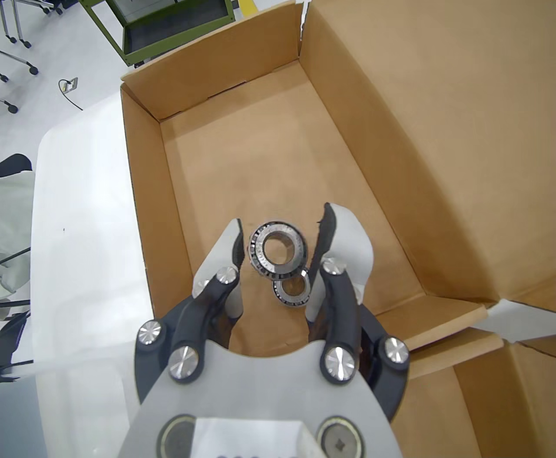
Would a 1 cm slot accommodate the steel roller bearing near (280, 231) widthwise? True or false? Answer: False.
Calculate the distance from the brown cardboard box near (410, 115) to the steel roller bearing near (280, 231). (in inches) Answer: Around 4.8 in, point to point.
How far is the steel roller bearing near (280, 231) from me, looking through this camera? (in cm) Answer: The depth is 12.1 cm.
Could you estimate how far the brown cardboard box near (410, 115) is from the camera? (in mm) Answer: 140 mm or so.
